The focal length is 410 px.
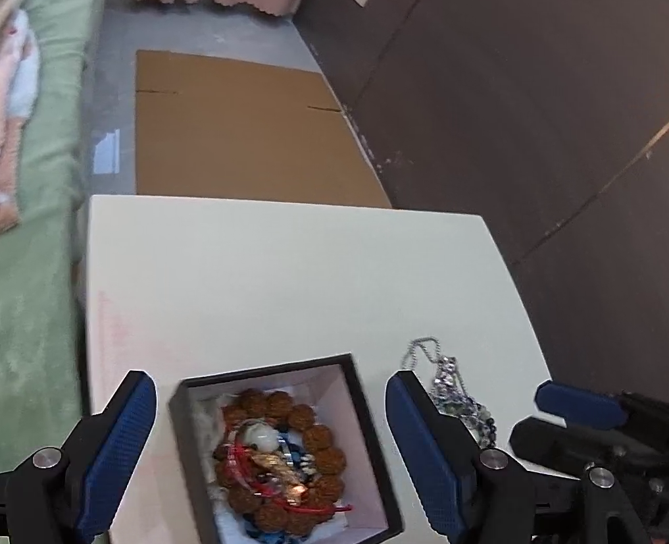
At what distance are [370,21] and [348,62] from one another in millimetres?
169

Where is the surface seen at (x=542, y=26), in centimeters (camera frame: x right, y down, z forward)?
(46.8, -50.9, 66.6)

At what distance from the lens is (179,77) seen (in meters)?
1.051

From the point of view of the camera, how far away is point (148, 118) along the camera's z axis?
917 mm

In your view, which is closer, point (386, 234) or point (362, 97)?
point (386, 234)

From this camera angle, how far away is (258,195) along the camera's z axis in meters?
0.940

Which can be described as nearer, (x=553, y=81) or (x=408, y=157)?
(x=553, y=81)

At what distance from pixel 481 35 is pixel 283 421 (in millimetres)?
948

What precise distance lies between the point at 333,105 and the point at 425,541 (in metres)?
1.303

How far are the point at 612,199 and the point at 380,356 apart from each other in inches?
23.39

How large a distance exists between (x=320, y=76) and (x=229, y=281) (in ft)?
4.298

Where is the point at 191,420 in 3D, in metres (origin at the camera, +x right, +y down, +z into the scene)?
(-0.067, 0.072, 0.176)

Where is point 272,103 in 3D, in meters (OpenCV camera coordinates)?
(-0.178, -0.521, 1.164)

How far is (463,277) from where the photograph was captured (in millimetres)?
415

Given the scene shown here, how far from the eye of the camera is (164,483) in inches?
7.77

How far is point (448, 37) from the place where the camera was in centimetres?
89.5

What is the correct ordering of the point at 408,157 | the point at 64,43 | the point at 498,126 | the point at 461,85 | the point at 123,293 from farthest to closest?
the point at 408,157, the point at 461,85, the point at 498,126, the point at 64,43, the point at 123,293

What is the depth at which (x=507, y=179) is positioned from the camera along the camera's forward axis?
814 millimetres

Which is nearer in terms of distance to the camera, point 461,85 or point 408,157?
point 461,85

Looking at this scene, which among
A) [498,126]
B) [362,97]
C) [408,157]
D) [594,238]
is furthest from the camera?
[362,97]

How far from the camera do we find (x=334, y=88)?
134.6 cm

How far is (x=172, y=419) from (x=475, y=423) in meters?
0.252

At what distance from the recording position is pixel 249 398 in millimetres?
229
